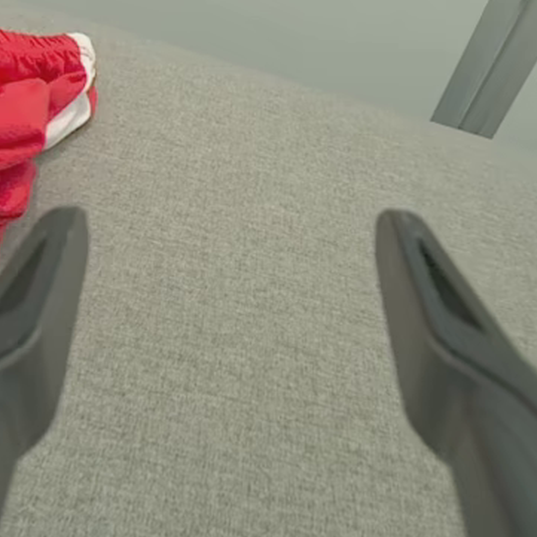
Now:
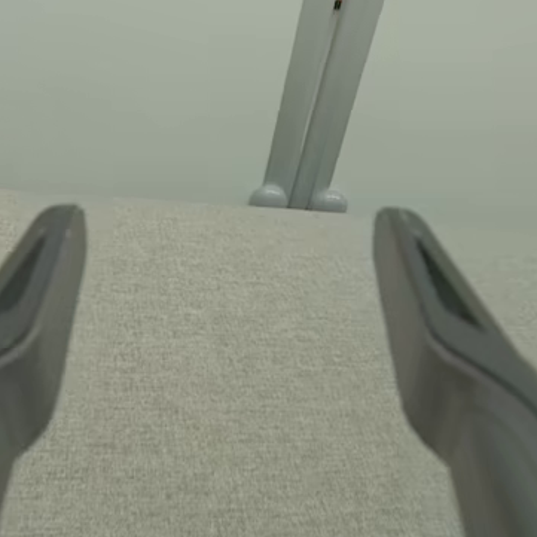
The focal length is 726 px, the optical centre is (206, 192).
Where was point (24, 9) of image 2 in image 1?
out of view
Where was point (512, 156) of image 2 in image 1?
out of view
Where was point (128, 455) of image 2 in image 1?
[346, 254]
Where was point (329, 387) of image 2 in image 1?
[506, 254]
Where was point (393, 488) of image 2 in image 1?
out of view
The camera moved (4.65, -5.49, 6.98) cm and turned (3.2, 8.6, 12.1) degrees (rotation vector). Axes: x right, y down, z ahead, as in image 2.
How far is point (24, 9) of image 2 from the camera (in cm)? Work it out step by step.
In image 1: out of view, so can't triangulate
Depth ≈ 65.4 cm
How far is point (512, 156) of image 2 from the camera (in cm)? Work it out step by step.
In image 1: out of view, so can't triangulate
Depth ≈ 79.1 cm
